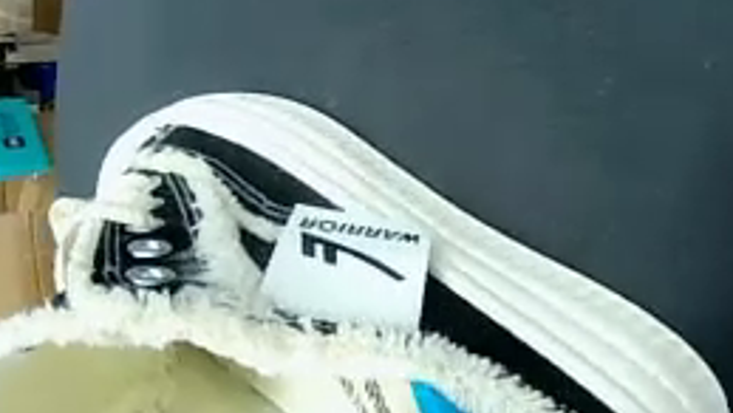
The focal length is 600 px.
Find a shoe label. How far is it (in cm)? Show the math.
Pixel: (343, 267)
Edges: (272, 256), (426, 280)
Size in pixels = sqrt((426 - 272)**2 + (280 - 256)**2) = 156 px
Actual size ~ 3.5 cm
Depth = focal length * actual size / size in pixels = 600 * 3.5 / 156 = 13.5 cm
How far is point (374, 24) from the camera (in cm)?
18.1
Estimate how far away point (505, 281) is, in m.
0.136
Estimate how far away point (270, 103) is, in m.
0.201
